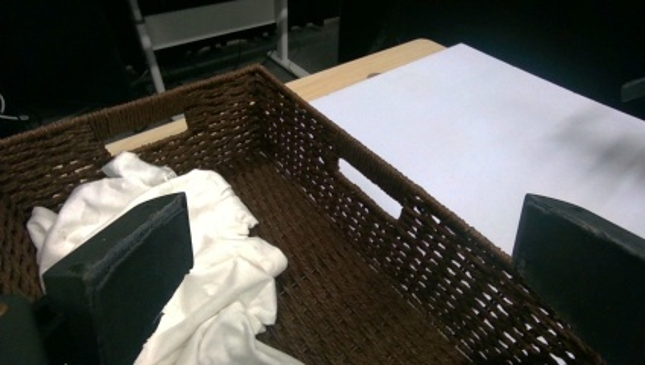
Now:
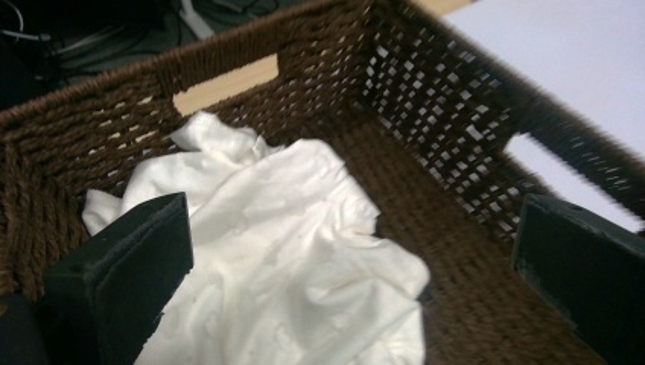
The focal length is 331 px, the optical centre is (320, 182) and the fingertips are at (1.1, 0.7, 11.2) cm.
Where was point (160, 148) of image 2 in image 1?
[94, 178]
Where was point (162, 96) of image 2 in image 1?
[94, 140]
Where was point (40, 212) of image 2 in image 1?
[3, 218]
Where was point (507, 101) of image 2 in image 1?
[326, 135]
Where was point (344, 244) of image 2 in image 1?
[221, 238]
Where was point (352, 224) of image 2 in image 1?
[230, 226]
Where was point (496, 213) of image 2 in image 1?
[345, 219]
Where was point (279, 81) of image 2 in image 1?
[188, 132]
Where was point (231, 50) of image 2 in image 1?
[146, 110]
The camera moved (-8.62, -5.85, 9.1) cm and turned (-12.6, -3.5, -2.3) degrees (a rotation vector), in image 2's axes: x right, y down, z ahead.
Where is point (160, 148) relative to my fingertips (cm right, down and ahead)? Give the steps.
Match in image 1: (94, 178)
Lens distortion: small
Without the rotation = (94, 178) rotated by (12.6, 3.5, 2.3) degrees = (118, 97)
Shift in y = 97 - 148 = -51 px
Pixels from centre = 97 - 182 = -85 px
Depth = (focal length * move down - pixels from centre * move ahead) / shift = (331 * (-5.85) - (-85) * 9.1) / (-51) = (-1936.35 - (-773.5)) / (-51) = -1162.85 / (-51) = 22.8 cm
Right of the camera = (x - centre x) * depth / focal length = (160 - 320) * 22.8 / 331 = -11.0 cm
Down from the camera = (y - centre y) * depth / focal length = (148 - 182) * 22.8 / 331 = -2.3 cm
Offset = (right, down, depth) - fingertips = (-11.0, -2.3, 22.8) - (1.1, 0.7, 11.2) = (-12.1, -3.0, 11.6) cm
Is that point where the fingertips would close? no
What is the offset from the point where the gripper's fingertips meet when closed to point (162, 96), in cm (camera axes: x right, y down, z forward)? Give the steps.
Match in image 1: (94, 140)
Lens distortion: small
Without the rotation = (94, 140) rotated by (12.6, 3.5, 2.3) degrees = (114, 57)
Shift in x = 114 - 162 = -48 px
Pixels from centre = 114 - 320 = -206 px
Depth = (focal length * move right - pixels from centre * move ahead) / shift = (331 * (-8.62) - (-206) * 9.1) / (-48) = (-2853.22 - (-1874.6)) / (-48) = -978.62 / (-48) = 20.4 cm
Right of the camera ~ -9.9 cm
Down from the camera ~ -5.3 cm
Offset = (right, down, depth) - fingertips = (-9.9, -5.3, 20.4) - (1.1, 0.7, 11.2) = (-11.0, -6.0, 9.2) cm
Is that point where the fingertips would close? no
